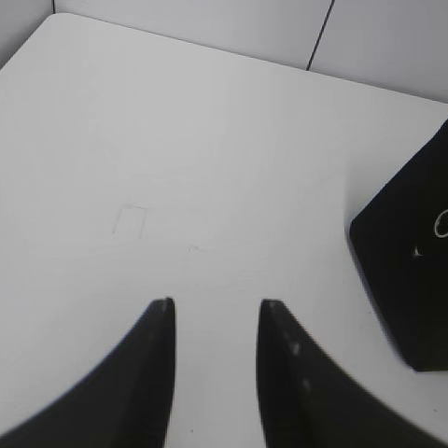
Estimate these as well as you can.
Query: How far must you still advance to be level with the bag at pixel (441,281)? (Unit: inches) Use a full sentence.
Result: Moving straight along its axis, the tool tip reaches the level of the bag at pixel (441,281) after 8.5 in.
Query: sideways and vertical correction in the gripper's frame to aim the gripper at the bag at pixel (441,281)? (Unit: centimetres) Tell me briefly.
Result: The gripper should go 17.5 cm right and 10.3 cm down.
